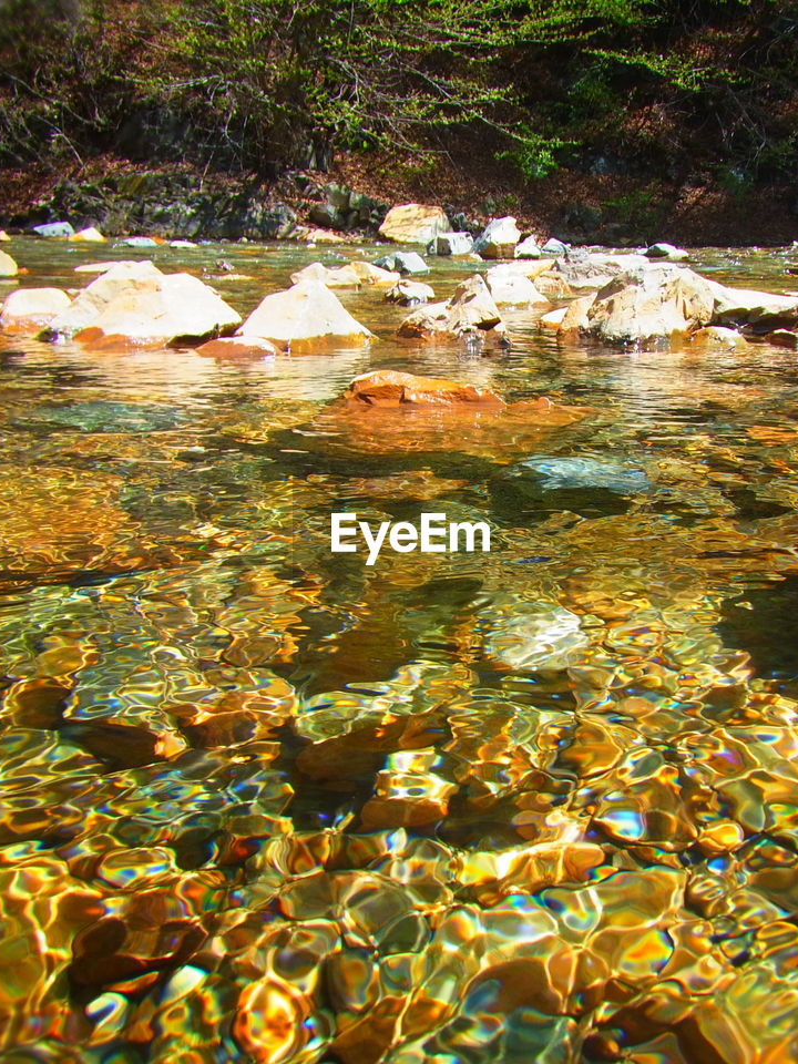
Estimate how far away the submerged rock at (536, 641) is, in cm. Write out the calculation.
Opposite edges: (484, 637), (588, 636)
True span ≈ 22.2 cm
Span in the image = √((588 - 484)² + (637 - 636)²) = 104 px
Focal length ≈ 780 px
Depth = focal length × true span / span in the image = 780 × 22.2 / 104 = 166.5 cm
